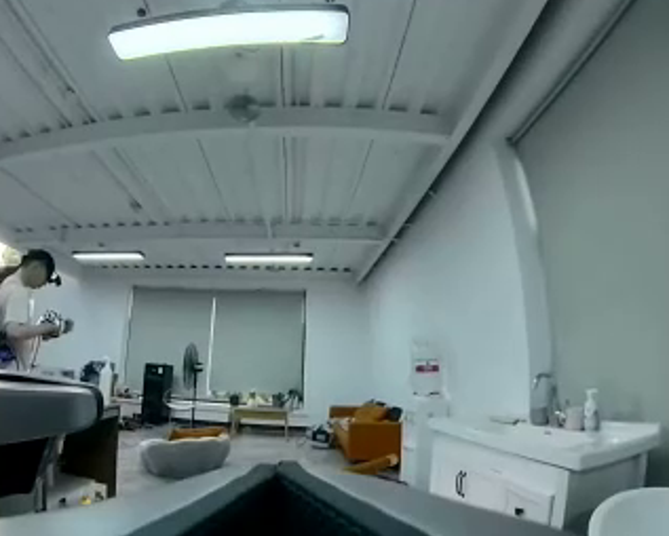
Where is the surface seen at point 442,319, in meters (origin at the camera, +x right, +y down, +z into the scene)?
(0.996, 0.460, 2.889)

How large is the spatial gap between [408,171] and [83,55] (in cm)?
292.1

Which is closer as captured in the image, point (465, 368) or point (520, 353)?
point (520, 353)

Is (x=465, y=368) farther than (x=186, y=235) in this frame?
No

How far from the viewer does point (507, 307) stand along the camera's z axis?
1977 millimetres

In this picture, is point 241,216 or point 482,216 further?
point 241,216

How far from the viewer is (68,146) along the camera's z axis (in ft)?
6.652

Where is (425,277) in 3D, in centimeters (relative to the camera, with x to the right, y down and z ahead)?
(95.4, 9.1, 335.2)

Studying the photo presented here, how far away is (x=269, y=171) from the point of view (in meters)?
3.116

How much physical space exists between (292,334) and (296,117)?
401.5 cm

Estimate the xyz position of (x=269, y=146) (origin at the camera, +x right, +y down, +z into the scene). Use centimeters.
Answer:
(-56.0, -110.0, 274.7)

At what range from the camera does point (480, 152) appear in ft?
7.716

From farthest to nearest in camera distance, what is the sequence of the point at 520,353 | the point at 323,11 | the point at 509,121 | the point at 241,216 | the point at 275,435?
the point at 275,435
the point at 241,216
the point at 509,121
the point at 520,353
the point at 323,11

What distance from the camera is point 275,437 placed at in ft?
15.329

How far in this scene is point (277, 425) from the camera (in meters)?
5.144

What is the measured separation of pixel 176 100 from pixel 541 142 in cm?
254.7

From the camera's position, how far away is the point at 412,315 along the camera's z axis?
3629 mm

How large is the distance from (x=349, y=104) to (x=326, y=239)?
6.832 ft

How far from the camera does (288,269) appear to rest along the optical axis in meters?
5.711

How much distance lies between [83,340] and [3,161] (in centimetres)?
403.0

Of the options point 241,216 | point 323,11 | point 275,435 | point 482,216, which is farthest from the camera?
point 275,435

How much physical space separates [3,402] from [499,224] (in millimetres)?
2433

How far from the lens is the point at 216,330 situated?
537.6cm
